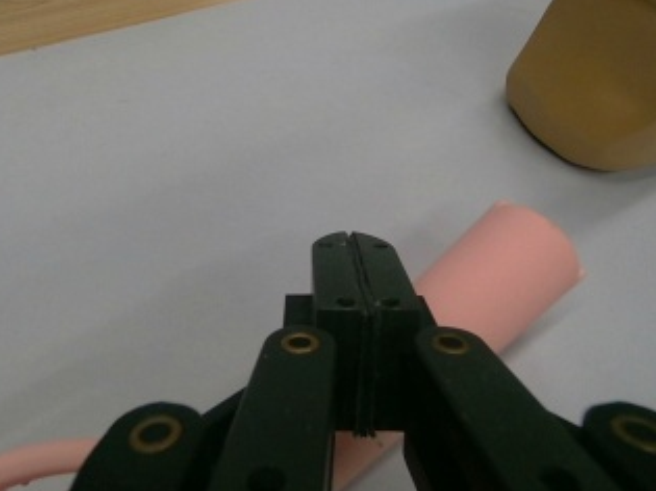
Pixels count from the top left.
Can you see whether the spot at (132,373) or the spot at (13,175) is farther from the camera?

spot at (13,175)

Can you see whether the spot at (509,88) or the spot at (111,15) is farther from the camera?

spot at (111,15)

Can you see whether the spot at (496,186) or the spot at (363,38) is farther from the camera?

spot at (363,38)

